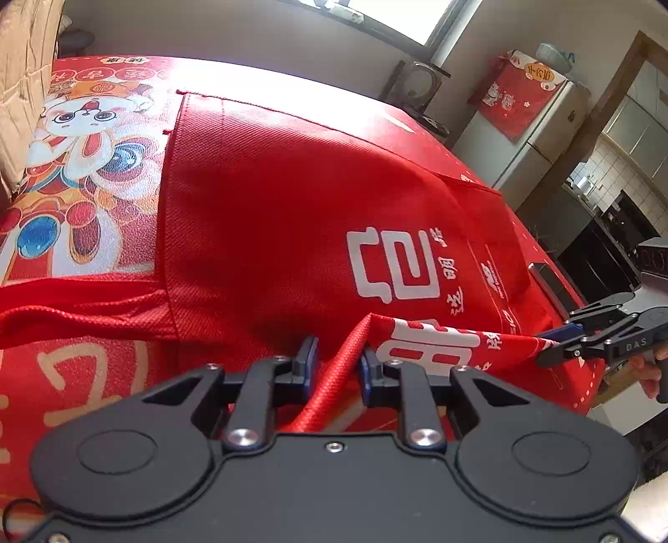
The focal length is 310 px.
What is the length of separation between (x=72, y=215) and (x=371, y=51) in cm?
162.2

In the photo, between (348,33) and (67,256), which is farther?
(348,33)

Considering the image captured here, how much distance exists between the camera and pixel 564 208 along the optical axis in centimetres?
250.3

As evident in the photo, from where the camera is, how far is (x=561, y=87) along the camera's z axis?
1174 millimetres

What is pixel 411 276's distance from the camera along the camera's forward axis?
0.21 metres

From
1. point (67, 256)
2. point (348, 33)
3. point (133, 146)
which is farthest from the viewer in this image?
point (348, 33)

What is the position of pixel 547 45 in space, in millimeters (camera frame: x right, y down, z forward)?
(1262, -1355, 1143)

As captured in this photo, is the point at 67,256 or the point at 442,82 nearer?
the point at 67,256

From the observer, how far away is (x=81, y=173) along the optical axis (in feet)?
0.59

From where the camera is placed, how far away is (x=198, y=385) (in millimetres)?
79

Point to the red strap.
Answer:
(346, 359)

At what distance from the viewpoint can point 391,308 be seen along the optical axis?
191 millimetres

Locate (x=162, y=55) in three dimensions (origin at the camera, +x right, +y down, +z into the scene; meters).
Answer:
(-0.673, -0.860, 0.869)

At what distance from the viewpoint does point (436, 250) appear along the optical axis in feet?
0.75

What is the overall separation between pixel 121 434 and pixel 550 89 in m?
2.06

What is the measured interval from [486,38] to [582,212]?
2.04 m

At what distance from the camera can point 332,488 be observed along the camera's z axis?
4.7 centimetres

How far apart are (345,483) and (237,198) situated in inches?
5.78
